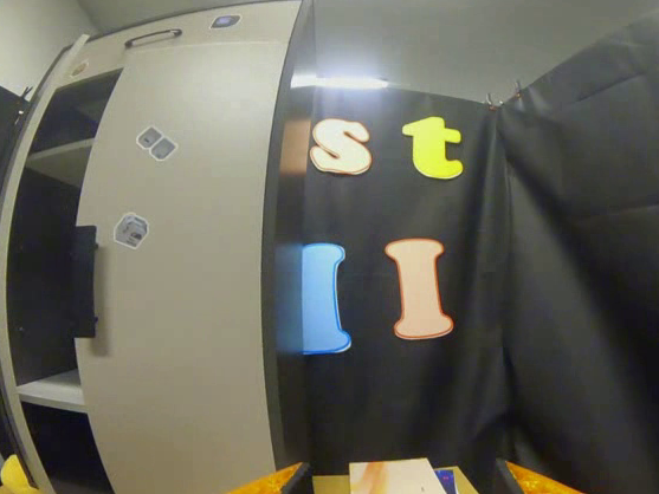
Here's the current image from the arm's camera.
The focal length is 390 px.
Tell me how far into the scene the point at (x=590, y=215) sits, measured from the camera. Depth: 29.8 inches.
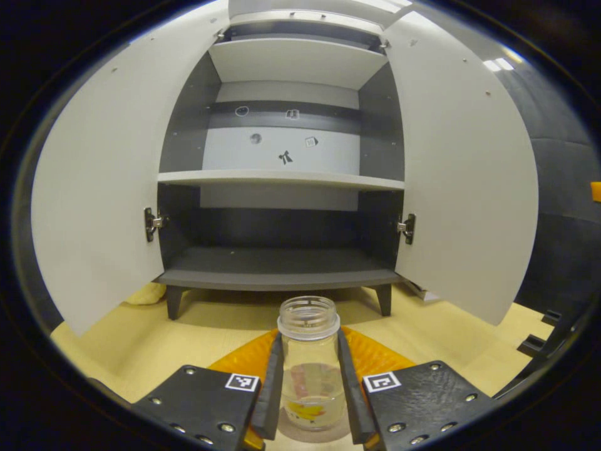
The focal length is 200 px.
Tell me how far into the scene the tall grey cabinet at (x=280, y=269) sits, measured from the camera. Depth: 16.9 inches.
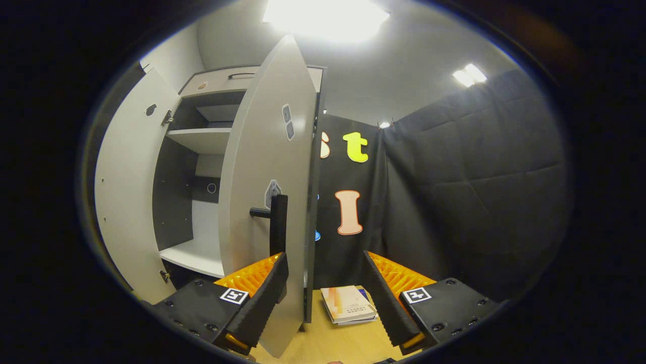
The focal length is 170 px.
Tell me how far into the scene the point at (x=400, y=224) sits, measured from the camera. Depth: 36.2 inches.
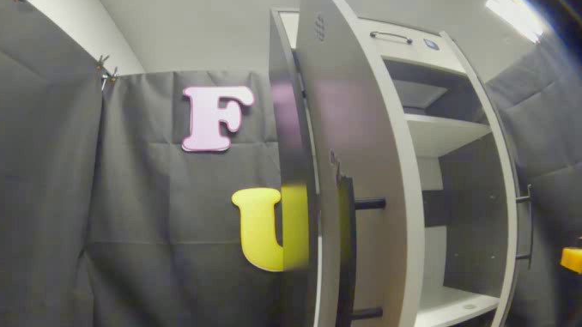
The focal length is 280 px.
Tell me how far into the scene the point at (x=184, y=179) sits, measured from the camera. Depth: 37.9 inches.
